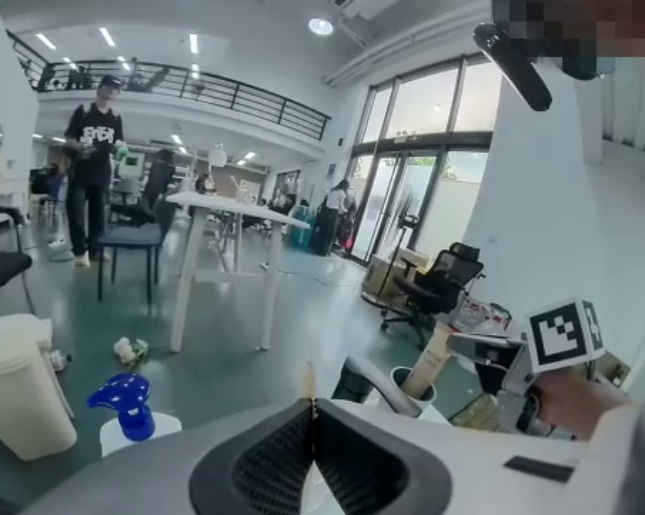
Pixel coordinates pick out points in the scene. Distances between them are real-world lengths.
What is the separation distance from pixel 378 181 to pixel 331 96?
327.8 cm

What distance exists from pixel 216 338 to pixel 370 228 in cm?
380.8

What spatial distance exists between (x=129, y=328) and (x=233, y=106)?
5593mm

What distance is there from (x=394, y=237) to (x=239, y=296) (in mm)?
2998

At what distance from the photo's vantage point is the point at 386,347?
153.9 centimetres

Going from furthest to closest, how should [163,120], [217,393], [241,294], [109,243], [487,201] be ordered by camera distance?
[163,120], [487,201], [241,294], [109,243], [217,393]

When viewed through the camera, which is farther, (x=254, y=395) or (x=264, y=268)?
(x=264, y=268)

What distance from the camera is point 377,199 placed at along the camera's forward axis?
432.9cm

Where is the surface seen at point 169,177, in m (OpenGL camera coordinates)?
(-1.709, 0.972, -2.100)

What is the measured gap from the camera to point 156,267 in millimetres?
1363

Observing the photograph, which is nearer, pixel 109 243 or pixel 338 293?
pixel 109 243

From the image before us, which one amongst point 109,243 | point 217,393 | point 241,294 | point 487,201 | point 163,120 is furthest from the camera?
point 163,120

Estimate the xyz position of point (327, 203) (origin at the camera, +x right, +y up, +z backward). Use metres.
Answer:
(0.110, 1.148, -4.568)

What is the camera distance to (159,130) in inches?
183.32

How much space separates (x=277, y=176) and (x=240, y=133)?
2391 mm

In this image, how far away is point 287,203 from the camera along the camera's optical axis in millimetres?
5077

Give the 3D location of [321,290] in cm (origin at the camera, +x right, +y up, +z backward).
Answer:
(-0.6, -36.4, -238.4)

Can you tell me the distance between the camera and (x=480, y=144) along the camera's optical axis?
260.0 cm

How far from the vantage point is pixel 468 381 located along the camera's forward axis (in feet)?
4.426

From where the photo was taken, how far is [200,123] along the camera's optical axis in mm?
4211

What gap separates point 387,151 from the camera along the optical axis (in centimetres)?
416.4

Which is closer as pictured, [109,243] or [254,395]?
[254,395]

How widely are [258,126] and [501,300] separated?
5.707 m
